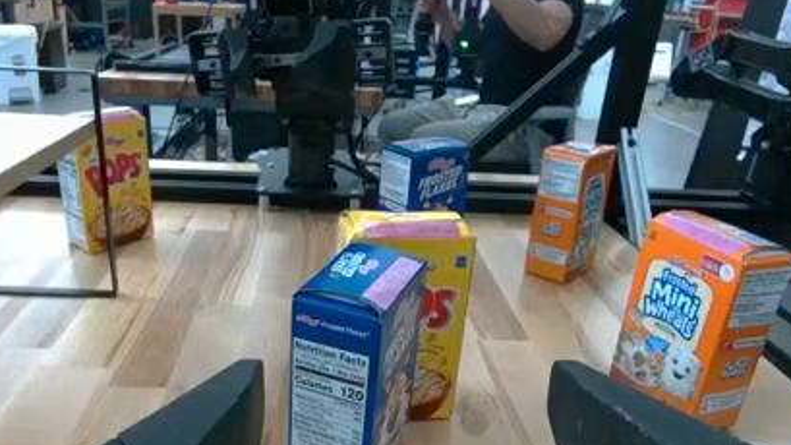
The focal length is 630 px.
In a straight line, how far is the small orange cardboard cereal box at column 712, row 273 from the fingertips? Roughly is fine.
~0.31 metres.
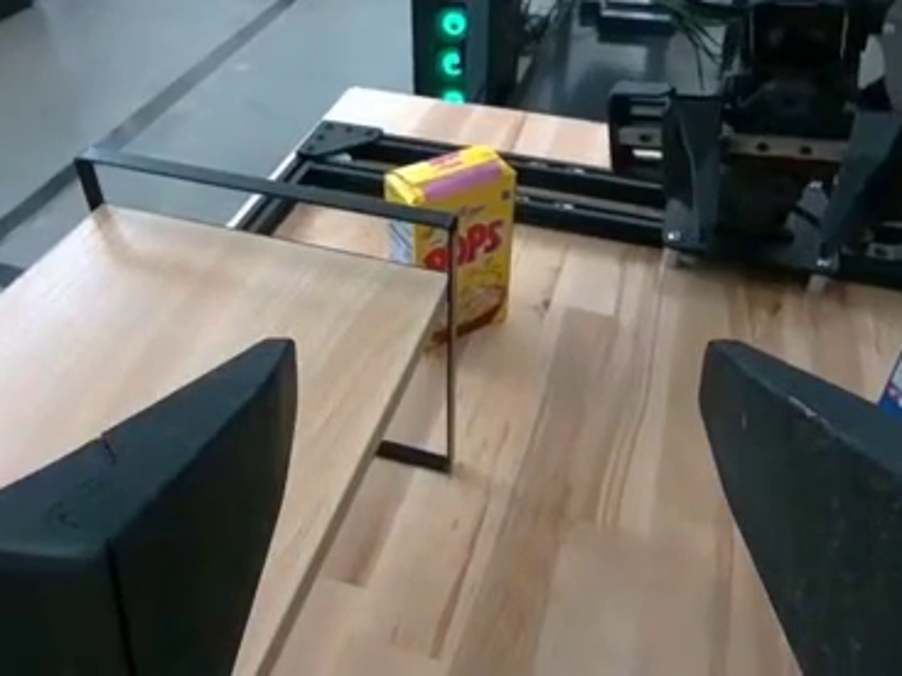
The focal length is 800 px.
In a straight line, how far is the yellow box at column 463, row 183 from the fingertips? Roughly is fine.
~0.38 metres.
